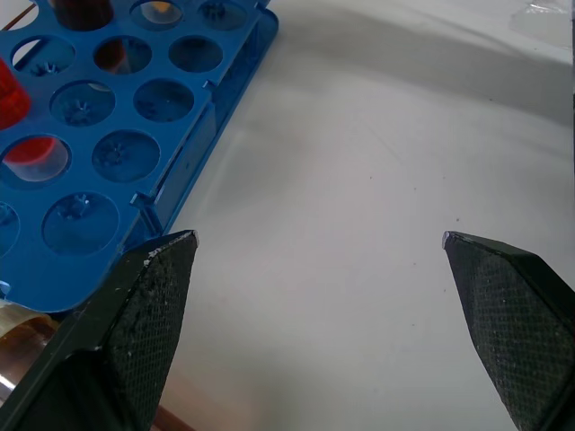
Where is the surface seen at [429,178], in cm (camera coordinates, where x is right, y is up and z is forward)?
(9.0, 2.5, 22.3)

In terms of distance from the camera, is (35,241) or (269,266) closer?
(35,241)

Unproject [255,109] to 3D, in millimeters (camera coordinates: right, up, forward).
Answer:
(-20, 70, 228)

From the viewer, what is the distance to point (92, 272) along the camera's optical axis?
0.131m

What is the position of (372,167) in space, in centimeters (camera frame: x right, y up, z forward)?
(5.3, 3.2, 22.1)

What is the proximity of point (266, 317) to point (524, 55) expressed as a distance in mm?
304

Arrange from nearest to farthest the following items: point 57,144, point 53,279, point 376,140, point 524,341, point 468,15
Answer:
point 524,341 → point 53,279 → point 57,144 → point 376,140 → point 468,15

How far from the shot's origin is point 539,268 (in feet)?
0.229

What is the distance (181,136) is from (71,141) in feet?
0.154

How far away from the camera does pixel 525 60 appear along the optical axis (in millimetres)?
287

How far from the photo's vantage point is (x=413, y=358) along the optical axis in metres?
0.172

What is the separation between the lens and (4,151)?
145 millimetres

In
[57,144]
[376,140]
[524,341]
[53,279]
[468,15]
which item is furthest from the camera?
[468,15]

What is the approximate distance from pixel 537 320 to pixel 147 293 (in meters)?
0.073

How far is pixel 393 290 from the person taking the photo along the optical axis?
0.616 ft

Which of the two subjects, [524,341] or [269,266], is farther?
[269,266]

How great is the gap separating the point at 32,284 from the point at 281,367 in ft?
0.356

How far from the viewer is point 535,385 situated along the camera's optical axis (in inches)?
2.53

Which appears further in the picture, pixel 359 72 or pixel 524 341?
pixel 359 72

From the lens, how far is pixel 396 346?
175 millimetres

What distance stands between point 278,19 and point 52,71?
160 millimetres

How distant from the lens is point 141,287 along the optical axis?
0.217ft

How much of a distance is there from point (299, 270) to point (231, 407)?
0.235 feet
